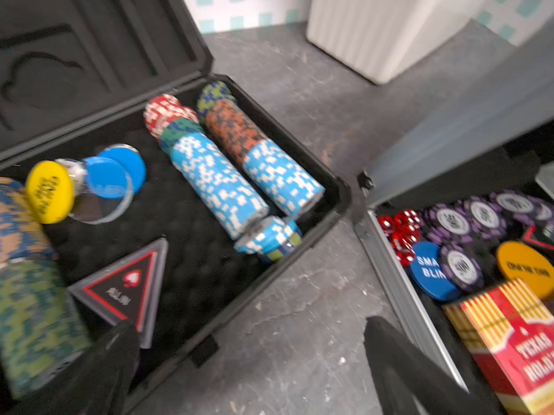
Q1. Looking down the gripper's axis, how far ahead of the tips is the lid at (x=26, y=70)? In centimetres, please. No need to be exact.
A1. Still 19 cm.

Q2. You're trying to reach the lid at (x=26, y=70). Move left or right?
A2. I'm going with left.

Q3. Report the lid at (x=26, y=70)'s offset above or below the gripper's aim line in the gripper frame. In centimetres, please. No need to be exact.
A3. Move 9 cm up.

